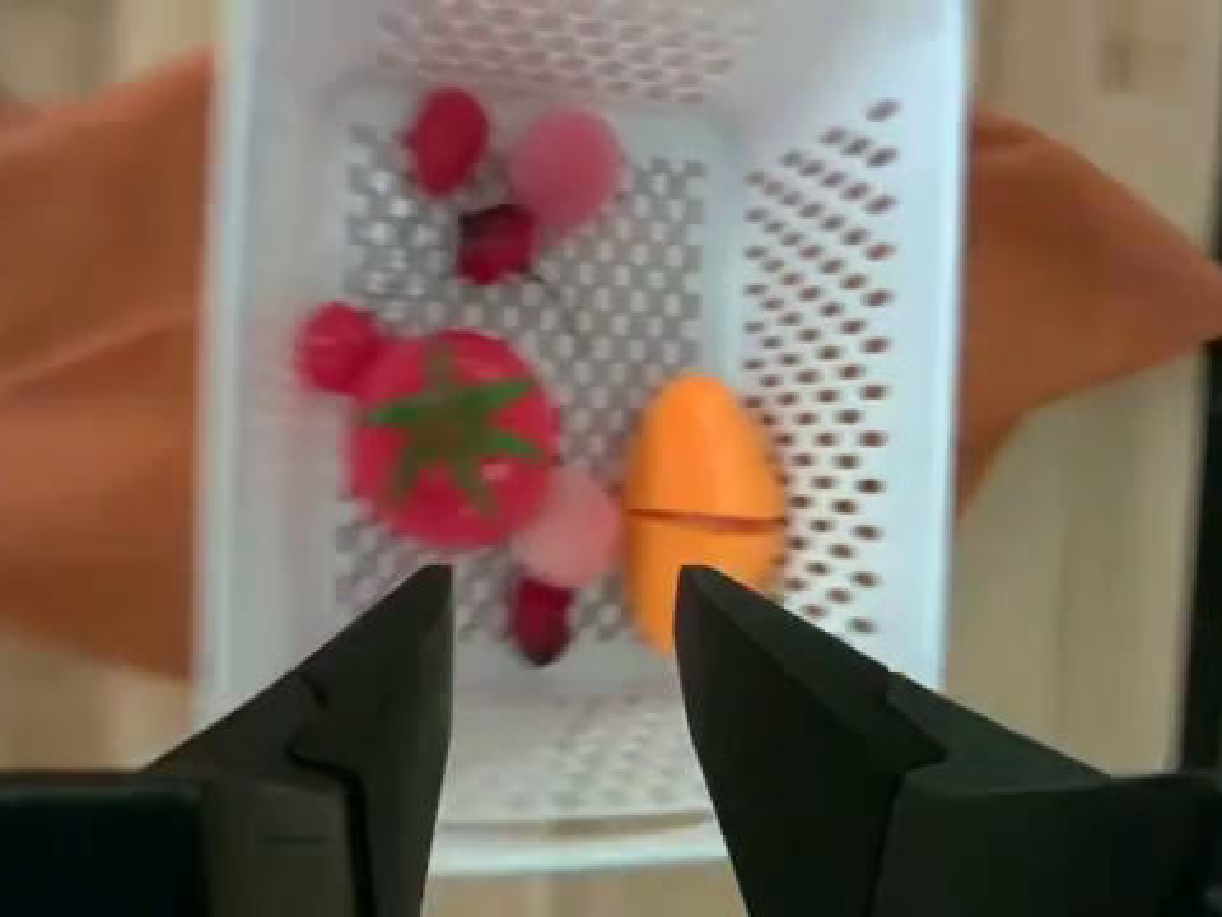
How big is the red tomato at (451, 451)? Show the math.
Real size ≈ 5.3 cm
Edges: (437, 545), (471, 331)
Apparent size = √((471 − 437)² + (545 − 331)²) = 217 px
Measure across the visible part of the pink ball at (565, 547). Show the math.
Real size ≈ 3.0 cm
Edges: (545, 581), (602, 488)
Apparent size = √((602 − 545)² + (581 − 488)²) = 109 px
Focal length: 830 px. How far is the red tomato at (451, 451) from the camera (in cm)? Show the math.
Depth = focal length × real size / apparent size = 830 × 5.3 / 217 = 20.3 cm
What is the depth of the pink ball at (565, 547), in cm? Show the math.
Depth = focal length × real size / apparent size = 830 × 3.0 / 109 = 22.8 cm
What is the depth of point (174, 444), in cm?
21.9
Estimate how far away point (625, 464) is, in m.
0.248
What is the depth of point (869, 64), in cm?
19.5
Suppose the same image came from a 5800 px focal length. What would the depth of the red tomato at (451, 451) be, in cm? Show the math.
Depth = focal length × real size / apparent size = 5800 × 5.3 / 217 = 141.7 cm
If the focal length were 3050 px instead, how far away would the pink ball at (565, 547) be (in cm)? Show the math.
Depth = focal length × real size / apparent size = 3050 × 3.0 / 109 = 83.9 cm
